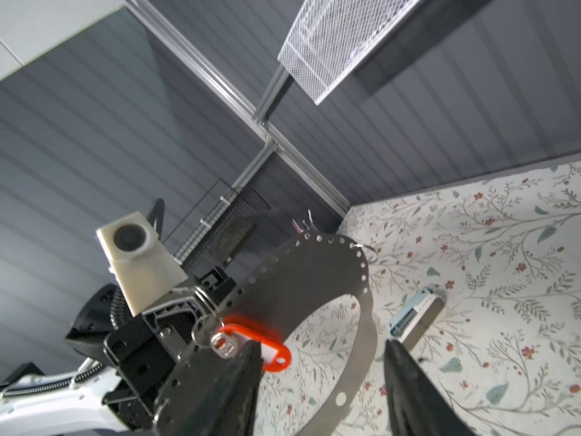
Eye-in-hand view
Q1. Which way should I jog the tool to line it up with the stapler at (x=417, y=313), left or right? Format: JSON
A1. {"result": "right"}

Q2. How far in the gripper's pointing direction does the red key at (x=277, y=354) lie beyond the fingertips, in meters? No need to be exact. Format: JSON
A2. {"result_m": 0.03}

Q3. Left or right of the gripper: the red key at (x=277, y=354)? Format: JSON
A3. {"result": "left"}

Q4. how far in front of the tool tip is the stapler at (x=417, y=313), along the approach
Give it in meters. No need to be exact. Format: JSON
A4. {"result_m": 0.23}

